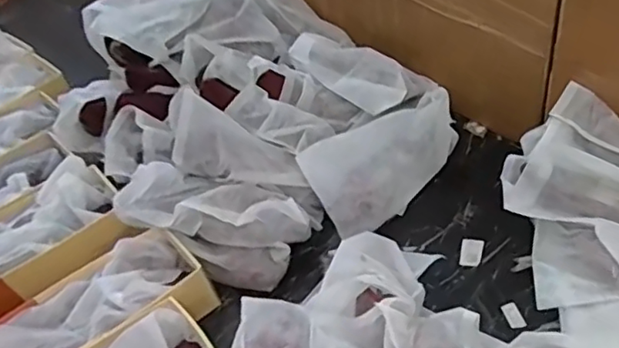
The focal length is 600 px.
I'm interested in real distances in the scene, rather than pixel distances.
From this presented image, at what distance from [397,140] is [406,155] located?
0.027 m

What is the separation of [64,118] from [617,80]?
876 mm

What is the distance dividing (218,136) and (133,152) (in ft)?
0.594

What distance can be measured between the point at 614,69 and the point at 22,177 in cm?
95.2

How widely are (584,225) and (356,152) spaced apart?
366 mm

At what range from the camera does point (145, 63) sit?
3.396ft

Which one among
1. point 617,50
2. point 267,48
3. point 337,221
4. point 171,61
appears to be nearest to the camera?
point 617,50

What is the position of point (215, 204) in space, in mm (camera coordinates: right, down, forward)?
(-130, 45, 897)

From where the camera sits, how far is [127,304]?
835 millimetres

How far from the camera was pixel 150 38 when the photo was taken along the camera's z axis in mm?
1009

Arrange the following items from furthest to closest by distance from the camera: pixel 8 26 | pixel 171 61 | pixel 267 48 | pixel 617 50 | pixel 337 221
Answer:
pixel 8 26 → pixel 267 48 → pixel 171 61 → pixel 337 221 → pixel 617 50

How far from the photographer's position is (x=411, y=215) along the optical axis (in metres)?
0.965

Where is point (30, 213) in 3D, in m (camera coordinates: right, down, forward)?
(-0.418, 0.064, 1.003)

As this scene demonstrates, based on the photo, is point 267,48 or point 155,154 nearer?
point 155,154

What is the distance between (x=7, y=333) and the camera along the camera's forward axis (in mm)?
835

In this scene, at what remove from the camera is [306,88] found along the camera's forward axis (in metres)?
1.040

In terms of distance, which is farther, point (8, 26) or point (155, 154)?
point (8, 26)

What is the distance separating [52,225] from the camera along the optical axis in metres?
0.995

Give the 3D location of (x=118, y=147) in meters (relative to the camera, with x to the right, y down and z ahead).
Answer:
(-0.288, -0.039, 1.002)

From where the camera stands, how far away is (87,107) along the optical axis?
107.0cm

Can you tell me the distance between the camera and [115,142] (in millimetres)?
1001

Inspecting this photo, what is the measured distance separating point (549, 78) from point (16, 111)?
3.132 feet

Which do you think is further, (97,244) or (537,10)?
(97,244)
